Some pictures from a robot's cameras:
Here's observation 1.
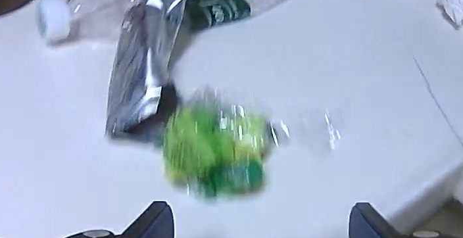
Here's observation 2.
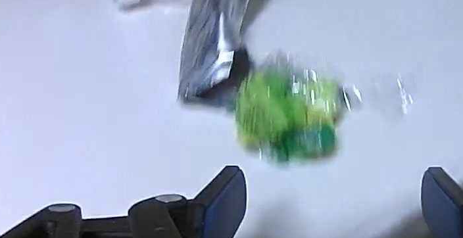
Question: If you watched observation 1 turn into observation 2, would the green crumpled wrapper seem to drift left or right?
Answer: Right

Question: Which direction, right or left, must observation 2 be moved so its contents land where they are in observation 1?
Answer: Left

